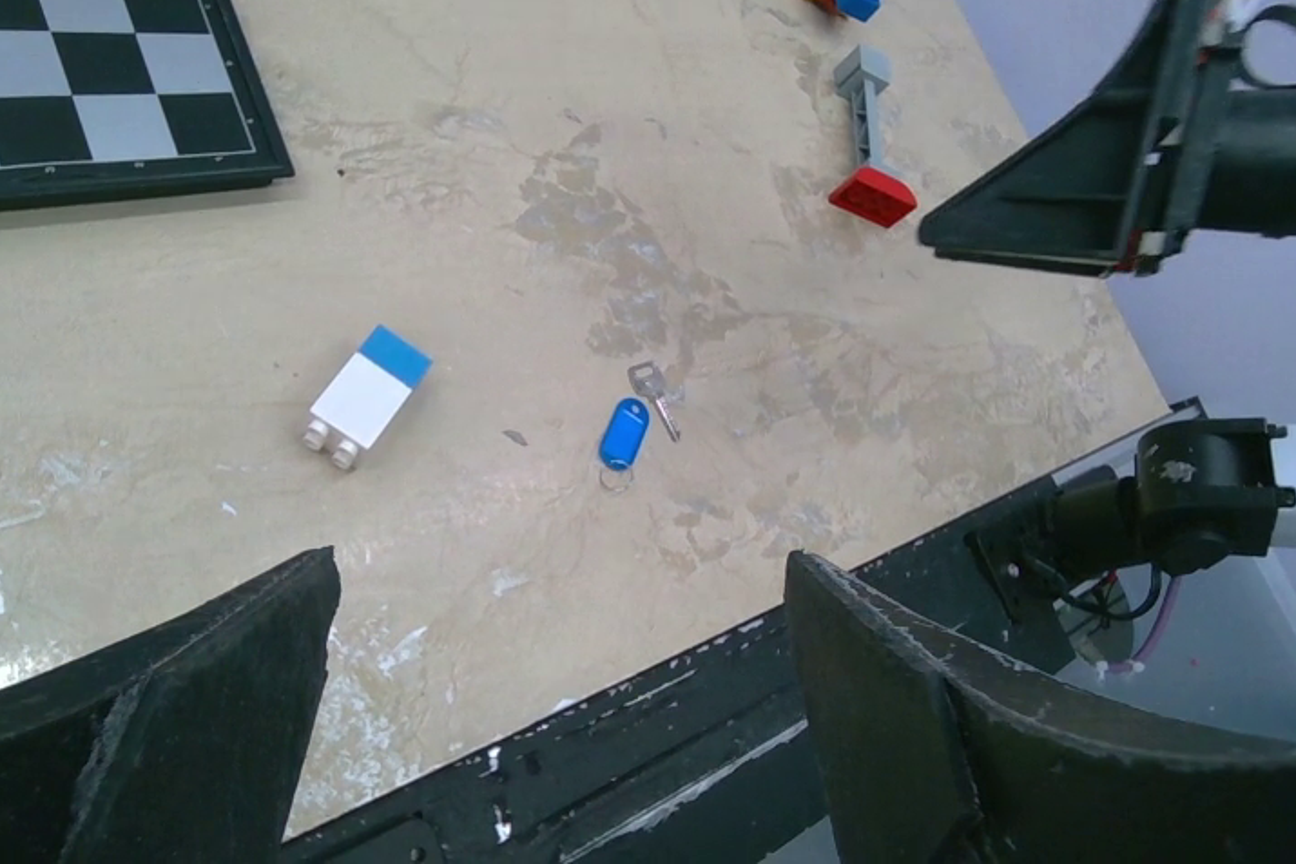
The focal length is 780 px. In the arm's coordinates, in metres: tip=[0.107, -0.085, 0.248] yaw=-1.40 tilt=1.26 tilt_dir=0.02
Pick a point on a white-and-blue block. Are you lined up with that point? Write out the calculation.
White-and-blue block: at (363, 397)
Spot straight below the gripper: (356, 671)
Error right in the image: about -0.016 m
Error up in the image: about 0.119 m
Image right, in the arm's axes = (cos(yaw), sin(yaw)) = (cos(-1.40), sin(-1.40)) = (0.170, -0.985)
Image up, in the arm's axes = (-sin(yaw), cos(yaw)) = (0.985, 0.170)
Move = error right * image right + error up * image up = -0.016 * (0.170, -0.985) + 0.119 * (0.985, 0.170) = (0.114, 0.036) m
New position = tip + move = (0.107, -0.085) + (0.114, 0.036) = (0.221, -0.049) m
Length of the move = sqrt(0.114^2 + 0.036^2) = 0.120 m
Lined up (within 0.02 m)? 0.120 >= 0.02, so no
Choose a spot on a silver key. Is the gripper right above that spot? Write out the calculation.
Silver key: at (646, 379)
Spot straight below the gripper: (356, 671)
Error right in the image: about 0.153 m
Error up in the image: about 0.179 m
Image right, in the arm's axes = (cos(yaw), sin(yaw)) = (cos(-1.40), sin(-1.40)) = (0.170, -0.985)
Image up, in the arm's axes = (-sin(yaw), cos(yaw)) = (0.985, 0.170)
Move = error right * image right + error up * image up = 0.153 * (0.170, -0.985) + 0.179 * (0.985, 0.170) = (0.202, -0.120) m
New position = tip + move = (0.107, -0.085) + (0.202, -0.120) = (0.309, -0.205) m
Length of the move = sqrt(0.202^2 + (-0.120)^2) = 0.235 m
Lined up (within 0.02 m)? 0.235 >= 0.02, so no
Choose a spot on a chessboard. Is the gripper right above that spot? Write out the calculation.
Chessboard: at (80, 98)
Spot straight below the gripper: (356, 671)
Error right in the image: about -0.159 m
Error up in the image: about 0.250 m
Image right, in the arm's axes = (cos(yaw), sin(yaw)) = (cos(-1.40), sin(-1.40)) = (0.170, -0.985)
Image up, in the arm's axes = (-sin(yaw), cos(yaw)) = (0.985, 0.170)
Move = error right * image right + error up * image up = -0.159 * (0.170, -0.985) + 0.250 * (0.985, 0.170) = (0.219, 0.199) m
New position = tip + move = (0.107, -0.085) + (0.219, 0.199) = (0.326, 0.114) m
Length of the move = sqrt(0.219^2 + 0.199^2) = 0.296 m
Lined up (within 0.02 m)? 0.296 >= 0.02, so no
